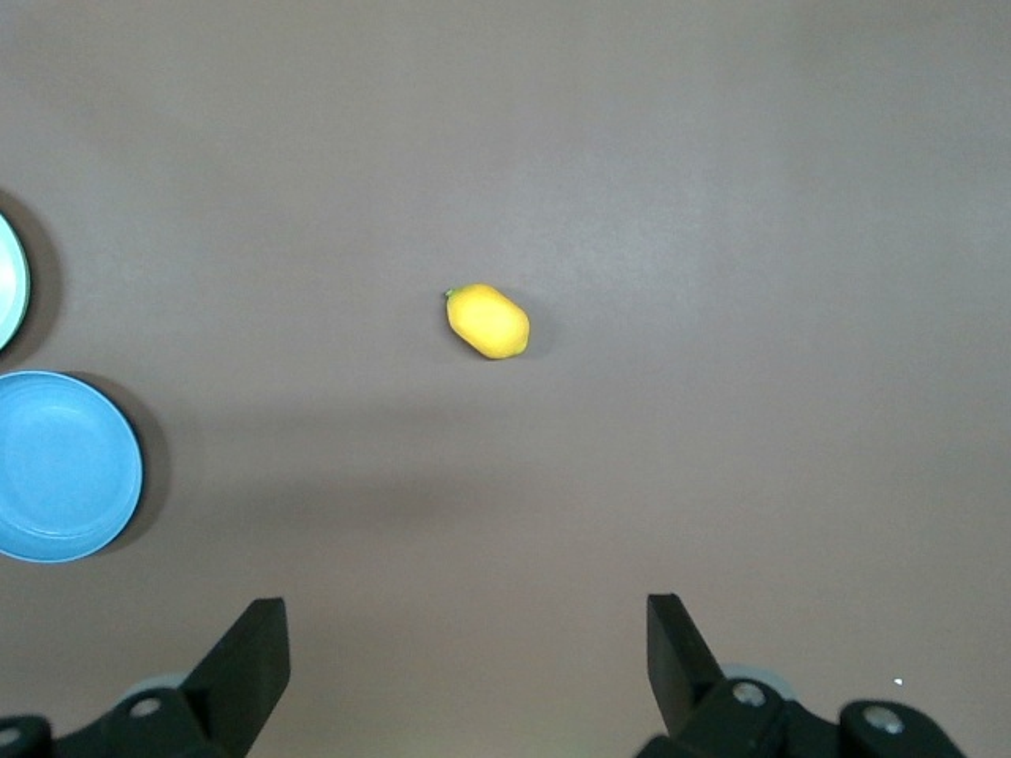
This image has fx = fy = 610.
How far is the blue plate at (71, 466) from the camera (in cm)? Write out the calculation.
Physical span ≈ 18.7 cm
Edge pixels: (71, 378), (71, 559)
Span in pixels = 559 - 378 = 181 px
Distance from the camera = focal length * physical span / span in pixels = 610 * 18.7 / 181 = 63.0 cm
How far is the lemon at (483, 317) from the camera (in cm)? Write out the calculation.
Physical span ≈ 9.5 cm
Edge pixels: (447, 290), (524, 348)
Span in pixels = sqrt((524 - 447)^2 + (348 - 290)^2) = 96 px
Distance from the camera = focal length * physical span / span in pixels = 610 * 9.5 / 96 = 60.4 cm
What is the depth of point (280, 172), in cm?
60.7
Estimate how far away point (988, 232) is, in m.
0.62
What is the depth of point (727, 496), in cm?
64.7
